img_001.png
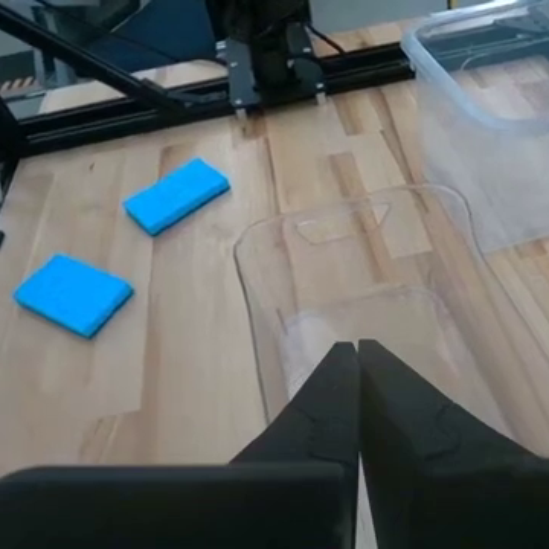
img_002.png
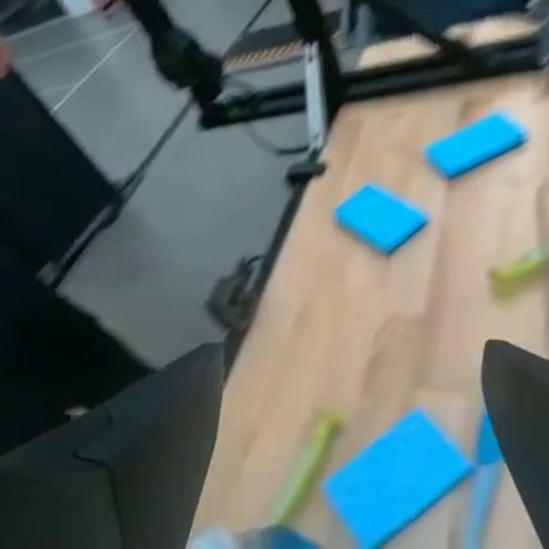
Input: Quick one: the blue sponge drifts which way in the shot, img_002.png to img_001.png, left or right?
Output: Left.
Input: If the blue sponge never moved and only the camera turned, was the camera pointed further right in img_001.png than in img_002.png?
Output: Yes.
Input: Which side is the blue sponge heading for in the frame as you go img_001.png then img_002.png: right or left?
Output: Right.
